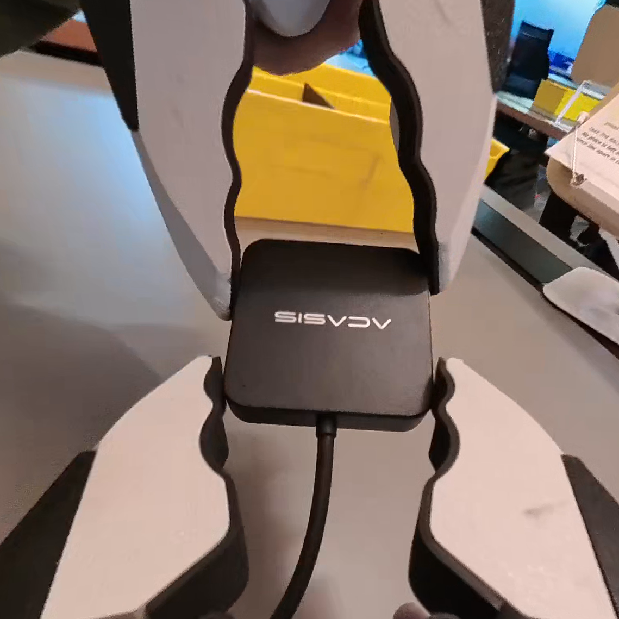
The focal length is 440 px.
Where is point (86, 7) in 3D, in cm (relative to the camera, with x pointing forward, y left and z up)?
(11.7, 5.0, 6.6)

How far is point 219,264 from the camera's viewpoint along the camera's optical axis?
13.2cm

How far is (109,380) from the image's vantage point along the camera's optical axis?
22.9cm

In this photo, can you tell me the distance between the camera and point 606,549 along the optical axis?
0.062 m

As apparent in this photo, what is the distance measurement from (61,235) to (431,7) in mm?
290

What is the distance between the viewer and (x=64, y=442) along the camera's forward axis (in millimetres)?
193

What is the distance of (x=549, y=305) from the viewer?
44.5cm

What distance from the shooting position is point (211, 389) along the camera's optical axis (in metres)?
0.113

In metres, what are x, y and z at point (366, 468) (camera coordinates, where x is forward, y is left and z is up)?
(0.219, -0.031, -0.086)

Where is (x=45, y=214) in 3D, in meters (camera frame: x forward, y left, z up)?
(0.345, 0.189, 0.061)

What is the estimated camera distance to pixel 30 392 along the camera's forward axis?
21.1 centimetres

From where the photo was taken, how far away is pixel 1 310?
252 millimetres

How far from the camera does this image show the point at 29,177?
38.2cm
